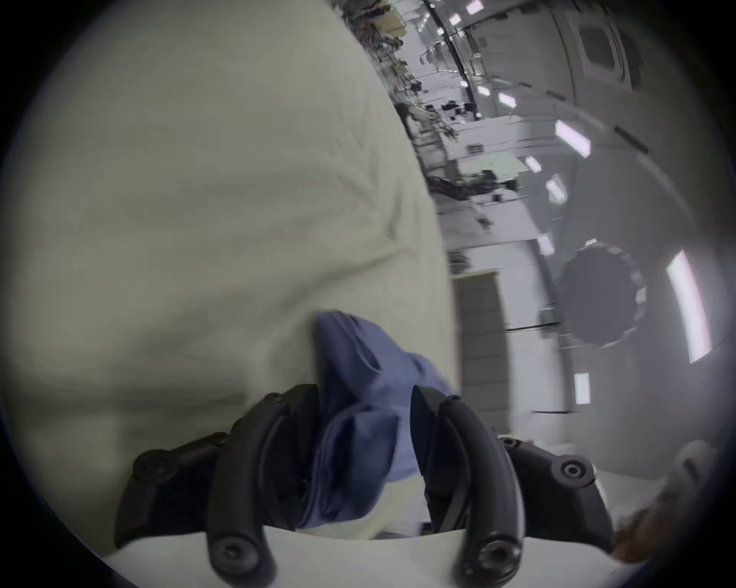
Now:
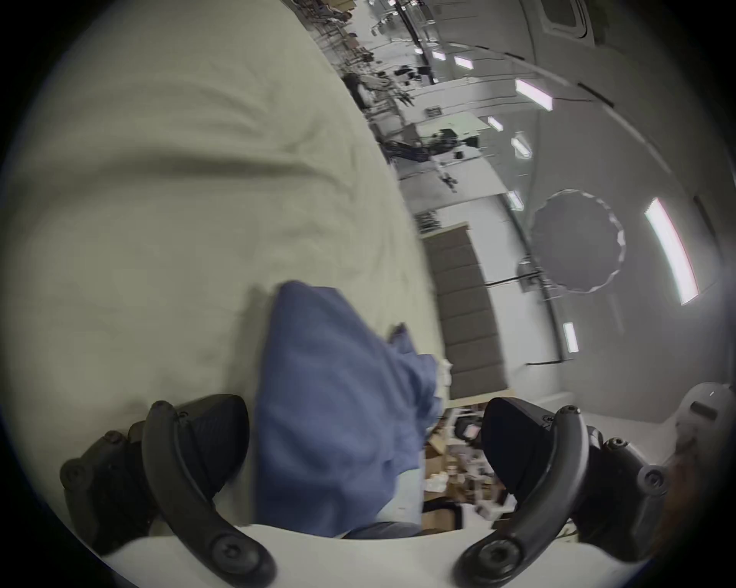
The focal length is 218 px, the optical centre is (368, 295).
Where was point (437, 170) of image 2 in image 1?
[474, 210]
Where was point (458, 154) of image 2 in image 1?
[496, 197]
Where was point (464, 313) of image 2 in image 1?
[482, 356]
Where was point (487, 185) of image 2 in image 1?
[520, 230]
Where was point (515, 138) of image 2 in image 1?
[551, 181]
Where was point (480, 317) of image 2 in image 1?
[497, 363]
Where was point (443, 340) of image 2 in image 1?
[462, 380]
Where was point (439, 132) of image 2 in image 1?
[480, 173]
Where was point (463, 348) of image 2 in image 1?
[477, 390]
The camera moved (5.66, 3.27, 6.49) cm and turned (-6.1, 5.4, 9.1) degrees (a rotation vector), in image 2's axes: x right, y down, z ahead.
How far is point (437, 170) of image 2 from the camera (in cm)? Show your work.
Match in image 1: (474, 210)
Lens distortion: too large to triangulate
Estimated depth ~ 234.8 cm
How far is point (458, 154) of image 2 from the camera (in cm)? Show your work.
Match in image 1: (496, 197)
Lens distortion: too large to triangulate
Estimated depth ~ 211.2 cm
